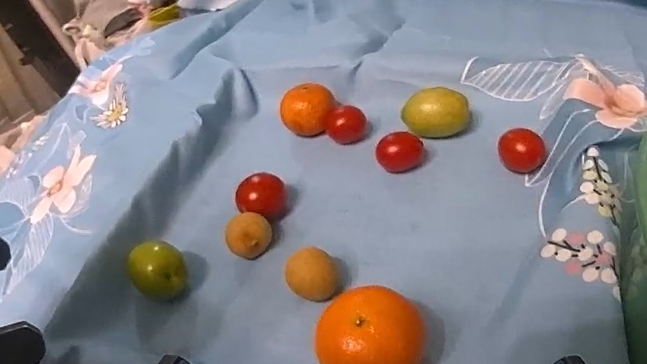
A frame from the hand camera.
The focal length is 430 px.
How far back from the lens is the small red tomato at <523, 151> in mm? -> ~245 millimeters.
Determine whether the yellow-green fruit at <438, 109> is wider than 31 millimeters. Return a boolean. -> True
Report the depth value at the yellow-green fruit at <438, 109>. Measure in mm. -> ~272 millimeters.
